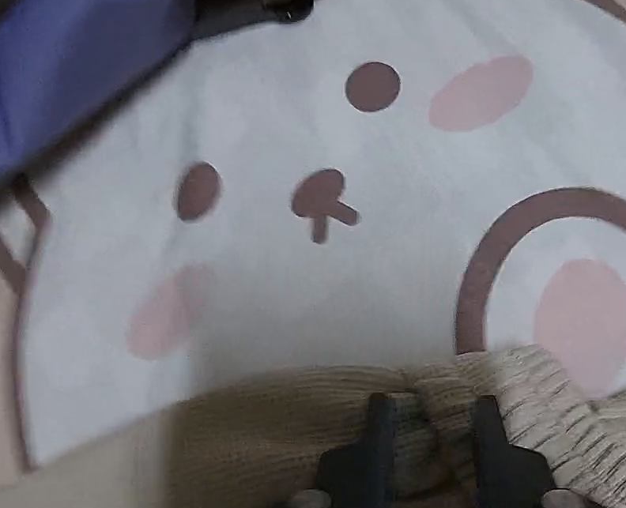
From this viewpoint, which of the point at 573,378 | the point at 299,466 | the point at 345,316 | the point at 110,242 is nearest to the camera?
the point at 299,466

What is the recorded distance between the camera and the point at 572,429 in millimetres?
105

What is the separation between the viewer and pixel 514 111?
0.609 feet

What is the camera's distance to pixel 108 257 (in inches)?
8.45

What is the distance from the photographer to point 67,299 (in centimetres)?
21.5

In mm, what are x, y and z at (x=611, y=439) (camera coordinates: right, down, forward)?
(74, 48, 101)

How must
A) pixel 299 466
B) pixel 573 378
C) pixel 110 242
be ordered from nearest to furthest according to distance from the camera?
pixel 299 466, pixel 573 378, pixel 110 242

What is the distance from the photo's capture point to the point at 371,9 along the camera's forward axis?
0.219 meters

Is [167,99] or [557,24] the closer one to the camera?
[557,24]

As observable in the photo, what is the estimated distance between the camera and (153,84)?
0.236 m

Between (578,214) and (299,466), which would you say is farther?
(578,214)

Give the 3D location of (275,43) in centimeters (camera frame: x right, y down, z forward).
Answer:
(-2.3, -10.3, 22.6)

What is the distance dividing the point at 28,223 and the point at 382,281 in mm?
192

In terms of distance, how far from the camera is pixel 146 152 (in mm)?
226

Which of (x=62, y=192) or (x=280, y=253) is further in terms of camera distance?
(x=62, y=192)

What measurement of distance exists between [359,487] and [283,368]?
101 millimetres

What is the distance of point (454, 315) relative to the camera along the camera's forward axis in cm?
17.0

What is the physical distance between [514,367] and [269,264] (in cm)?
10.4

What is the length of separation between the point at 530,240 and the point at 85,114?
20.8cm

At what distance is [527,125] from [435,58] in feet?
0.173

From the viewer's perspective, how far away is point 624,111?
171 millimetres

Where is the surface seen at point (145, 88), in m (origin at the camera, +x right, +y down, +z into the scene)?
(-0.092, -0.085, 0.237)

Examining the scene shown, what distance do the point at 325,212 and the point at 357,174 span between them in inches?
0.80
